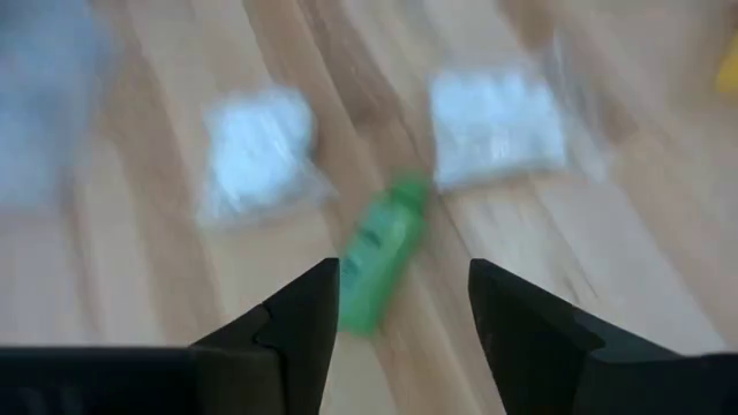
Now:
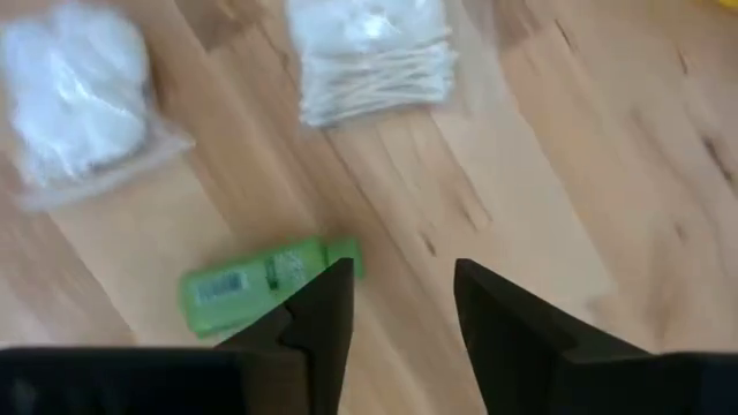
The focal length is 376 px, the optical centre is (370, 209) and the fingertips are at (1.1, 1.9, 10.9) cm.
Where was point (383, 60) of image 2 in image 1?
[506, 137]
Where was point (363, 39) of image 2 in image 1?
[493, 121]
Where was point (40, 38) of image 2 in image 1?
[249, 112]
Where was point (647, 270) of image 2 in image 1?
out of view
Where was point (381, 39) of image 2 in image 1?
[507, 121]
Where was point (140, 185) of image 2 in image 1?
[281, 221]
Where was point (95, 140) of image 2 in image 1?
[262, 178]
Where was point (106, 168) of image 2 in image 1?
[261, 202]
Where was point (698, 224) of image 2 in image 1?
out of view
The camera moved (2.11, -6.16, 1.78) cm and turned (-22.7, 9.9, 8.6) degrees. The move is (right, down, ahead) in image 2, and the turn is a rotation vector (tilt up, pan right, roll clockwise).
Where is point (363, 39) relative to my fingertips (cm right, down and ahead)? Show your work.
Match in image 1: (493, 121)
Lens distortion: small
Corrected for the turn = (493, 121) rotated by (22.7, -9.9, -8.6) degrees = (412, -71)
Disparity in y = -71 - 39 = -110 px
Pixels from centre = -71 - 209 = -280 px
Depth = (focal length * move down - pixels from centre * move ahead) / disparity = (376 * (-6.16) - (-280) * 1.78) / (-110) = (-2316.16 - (-498.4)) / (-110) = -1817.76 / (-110) = 16.5 cm
Right of the camera = (x - centre x) * depth / focal length = (363 - 370) * 16.5 / 376 = -0.3 cm
Down from the camera = (y - centre y) * depth / focal length = (39 - 209) * 16.5 / 376 = -7.5 cm
From the fingertips = (right, down, depth) - fingertips = (-0.3, -7.5, 16.5) - (1.1, 1.9, 10.9) = (-1.4, -9.4, 5.6) cm
Between the fingers? no
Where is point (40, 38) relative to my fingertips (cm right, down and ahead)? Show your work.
Match in image 1: (249, 112)
Lens distortion: small
Corrected for the turn = (249, 112) rotated by (22.7, -9.9, -8.6) degrees = (104, -61)
Disparity in y = -61 - 38 = -99 px
Pixels from centre = -61 - 209 = -270 px
Depth = (focal length * move down - pixels from centre * move ahead) / disparity = (376 * (-6.16) - (-270) * 1.78) / (-99) = (-2316.16 - (-480.6)) / (-99) = -1835.56 / (-99) = 18.5 cm
Right of the camera = (x - centre x) * depth / focal length = (40 - 370) * 18.5 / 376 = -16.2 cm
Down from the camera = (y - centre y) * depth / focal length = (38 - 209) * 18.5 / 376 = -8.4 cm
From the fingertips = (right, down, depth) - fingertips = (-16.2, -8.4, 18.5) - (1.1, 1.9, 10.9) = (-17.3, -10.3, 7.6) cm
Between the fingers? no
